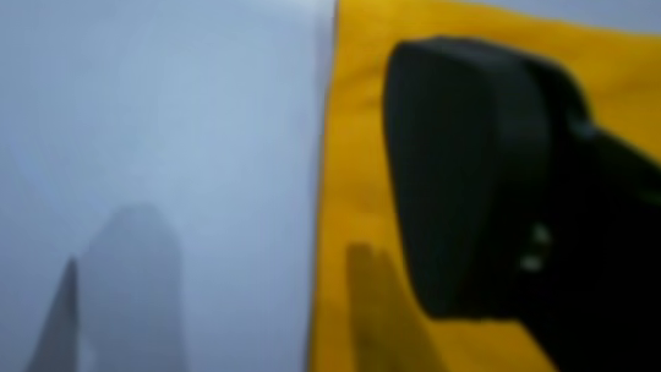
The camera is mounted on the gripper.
In the real scene, the surface at (496, 362) and the surface at (380, 331) are separated by 3.3 cm, point to point.
Depth comparison of the surface at (446, 159) and the surface at (342, 175): the farther is the surface at (342, 175).
The distance from the camera to the surface at (328, 339) is 20.2 cm.
Relative to the camera, the surface at (207, 20) sits at a depth of 22.5 cm.
From the look of it, the surface at (380, 331) is 20.5 cm from the camera.
